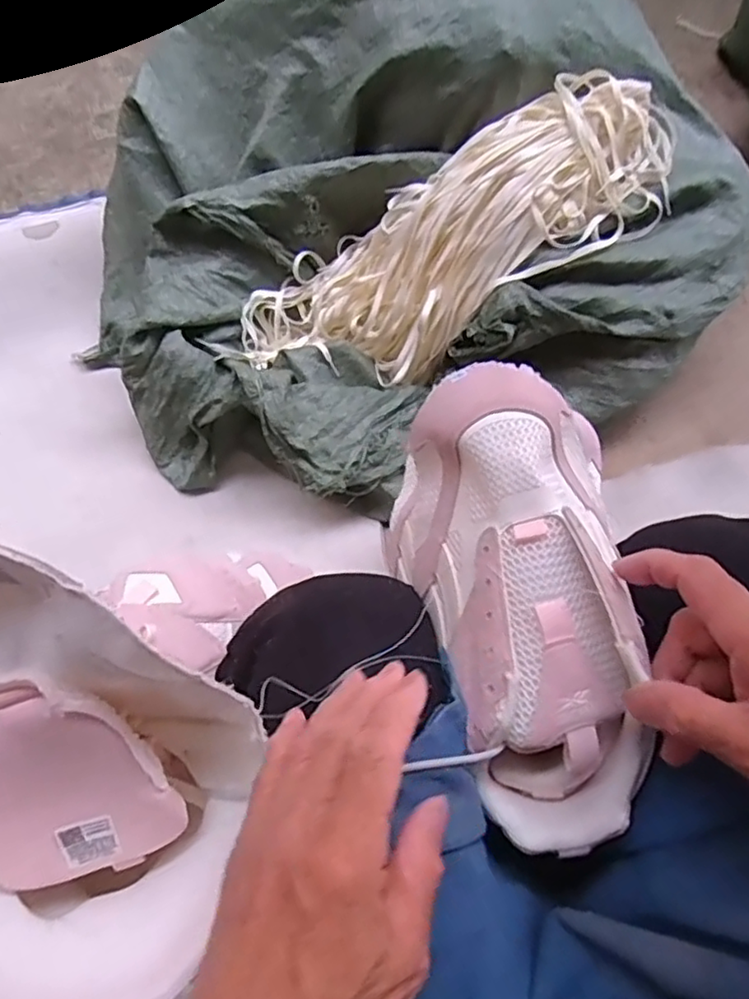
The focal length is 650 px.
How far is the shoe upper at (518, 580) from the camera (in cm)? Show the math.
Edges: (465, 367), (576, 855)
Actual size ≈ 27.2 cm
Size in pixels = √((576 - 465)² + (855 - 367)²) = 500 px
Depth = focal length × actual size / size in pixels = 650 × 27.2 / 500 = 35.4 cm
